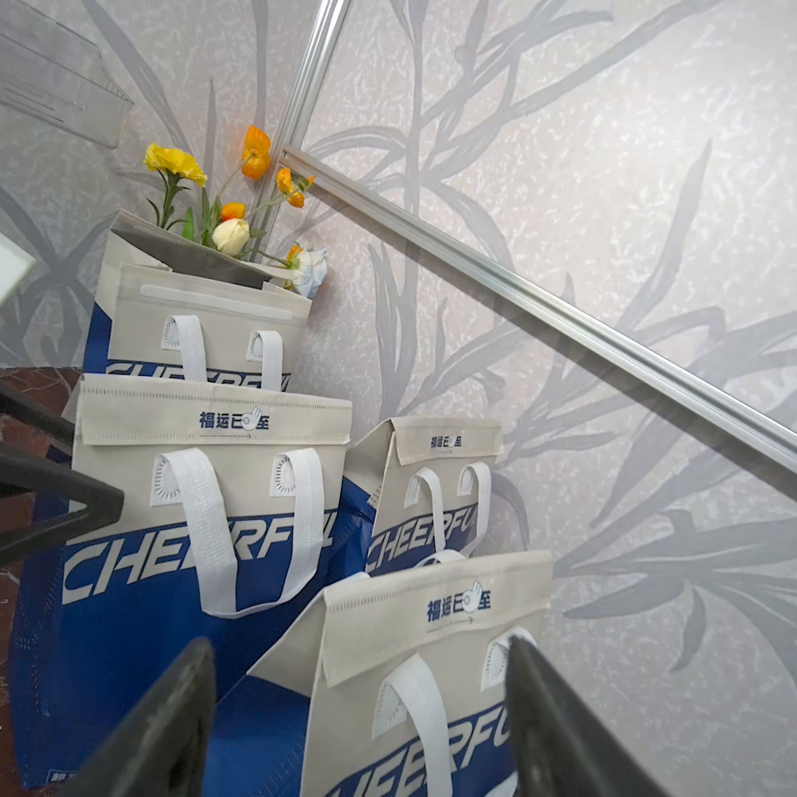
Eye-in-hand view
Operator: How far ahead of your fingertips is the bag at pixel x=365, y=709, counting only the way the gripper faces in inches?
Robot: 2.5
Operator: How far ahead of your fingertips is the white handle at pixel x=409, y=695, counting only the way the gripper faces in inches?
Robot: 2.8
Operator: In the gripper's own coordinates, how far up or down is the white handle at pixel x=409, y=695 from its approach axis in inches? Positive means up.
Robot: -5.0
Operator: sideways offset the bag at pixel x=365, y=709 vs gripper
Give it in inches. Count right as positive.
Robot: +0.1
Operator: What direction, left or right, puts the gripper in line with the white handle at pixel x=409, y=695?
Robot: right
